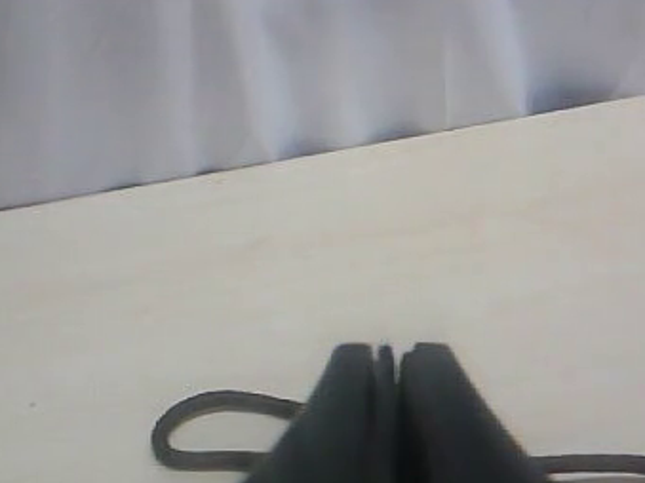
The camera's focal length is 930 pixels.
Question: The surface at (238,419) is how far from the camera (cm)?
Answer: About 44.7cm

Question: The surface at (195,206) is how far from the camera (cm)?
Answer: About 65.4cm

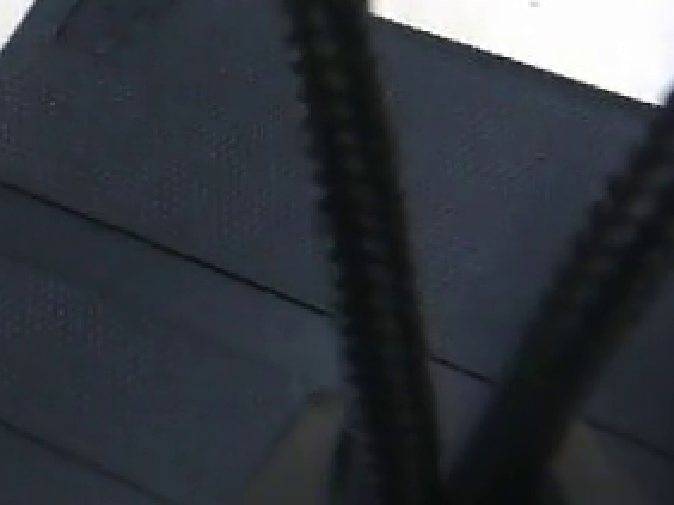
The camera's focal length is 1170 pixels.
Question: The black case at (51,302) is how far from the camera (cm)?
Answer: About 21.7cm

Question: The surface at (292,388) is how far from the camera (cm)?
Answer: About 20.1cm

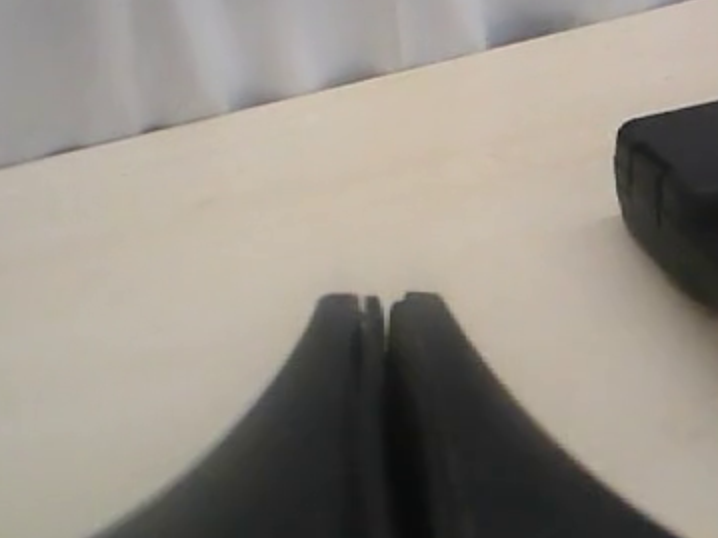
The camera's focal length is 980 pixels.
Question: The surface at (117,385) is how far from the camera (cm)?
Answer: About 45.4cm

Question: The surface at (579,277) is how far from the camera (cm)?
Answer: About 46.3cm

